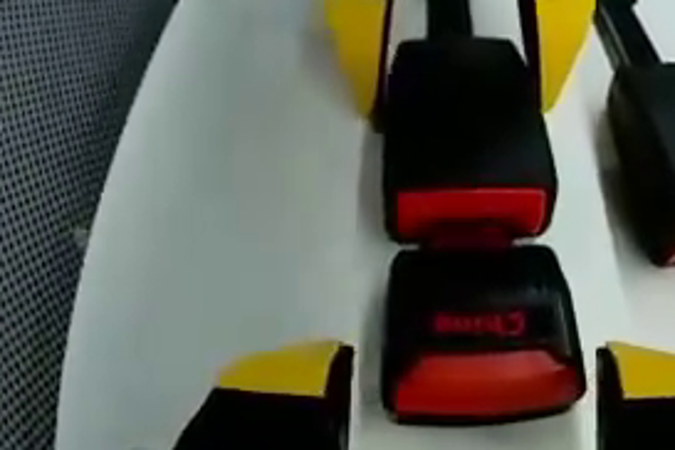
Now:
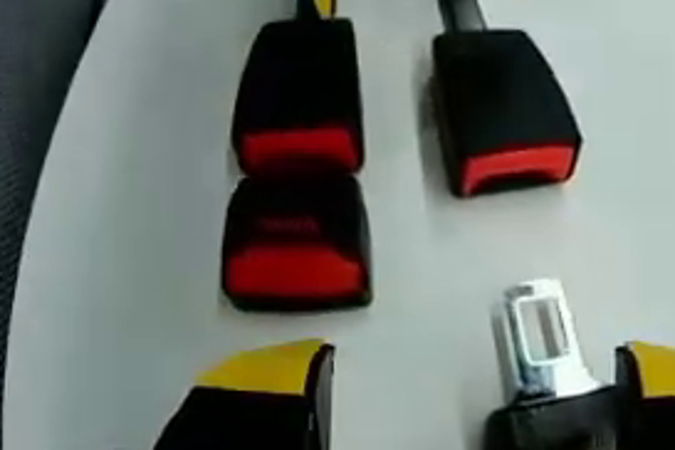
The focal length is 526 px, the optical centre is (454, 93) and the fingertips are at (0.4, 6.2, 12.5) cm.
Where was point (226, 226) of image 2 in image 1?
[388, 321]
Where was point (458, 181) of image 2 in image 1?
[663, 248]
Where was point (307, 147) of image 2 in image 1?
[482, 210]
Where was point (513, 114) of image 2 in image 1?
out of view
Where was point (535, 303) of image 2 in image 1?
out of view
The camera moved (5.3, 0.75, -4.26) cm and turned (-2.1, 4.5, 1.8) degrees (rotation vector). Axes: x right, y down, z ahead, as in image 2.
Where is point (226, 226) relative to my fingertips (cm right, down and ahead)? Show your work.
Same point in image 1: (388, 321)
Lens distortion: too large to triangulate
Depth: about 16.1 cm
Right of the camera: about -7.7 cm
Down from the camera: about 4.5 cm
From the fingertips = (right, down, depth) - fingertips = (-7.7, 4.5, 16.1) - (0.4, 6.2, 12.5) = (-8.1, -1.7, 3.6) cm
Between the fingers? no
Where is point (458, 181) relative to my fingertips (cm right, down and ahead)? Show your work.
Same point in image 1: (663, 248)
Lens distortion: too large to triangulate
Depth: about 19.9 cm
Right of the camera = (x - centre x) * depth / focal length = (458 - 454) * 19.9 / 526 = 0.2 cm
Down from the camera = (y - centre y) * depth / focal length = (181 - 93) * 19.9 / 526 = 3.3 cm
From the fingertips = (right, down, depth) - fingertips = (0.2, 3.3, 19.9) - (0.4, 6.2, 12.5) = (-0.2, -2.9, 7.4) cm
Between the fingers? no
